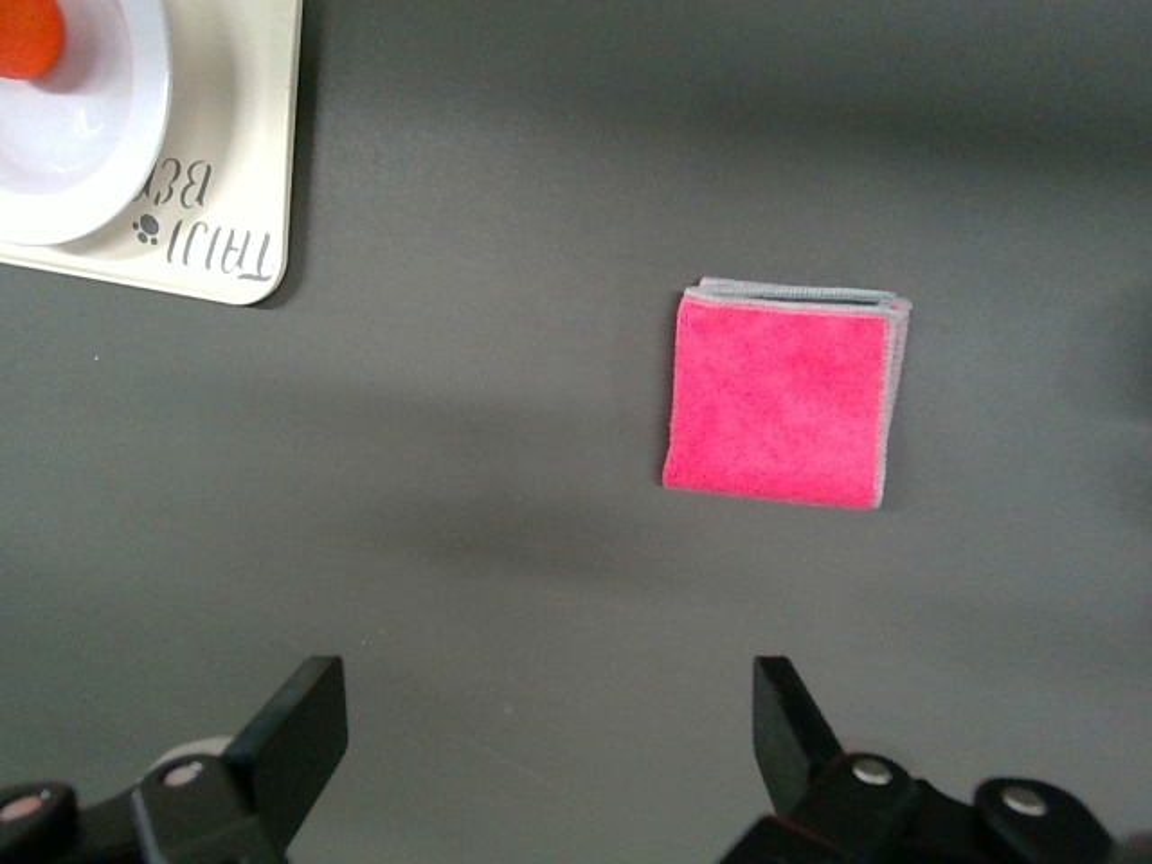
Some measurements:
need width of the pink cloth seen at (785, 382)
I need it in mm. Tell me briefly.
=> 120 mm wide.
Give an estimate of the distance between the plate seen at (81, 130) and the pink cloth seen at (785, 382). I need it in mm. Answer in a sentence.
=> I get 481 mm.
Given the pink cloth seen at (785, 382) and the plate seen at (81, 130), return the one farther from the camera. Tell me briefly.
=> Probably the plate.
